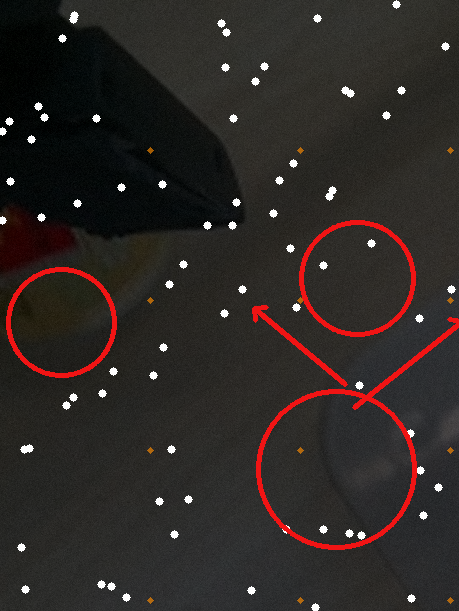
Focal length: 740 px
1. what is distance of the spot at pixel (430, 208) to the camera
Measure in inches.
8.1 inches
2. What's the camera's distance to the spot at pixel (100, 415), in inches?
7.4 inches
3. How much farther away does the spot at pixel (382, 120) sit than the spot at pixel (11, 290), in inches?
1.8 inches
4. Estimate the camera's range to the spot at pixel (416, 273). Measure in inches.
8.1 inches
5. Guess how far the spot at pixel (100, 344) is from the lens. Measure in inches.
7.4 inches
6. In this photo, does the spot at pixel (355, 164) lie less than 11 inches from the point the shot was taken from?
yes
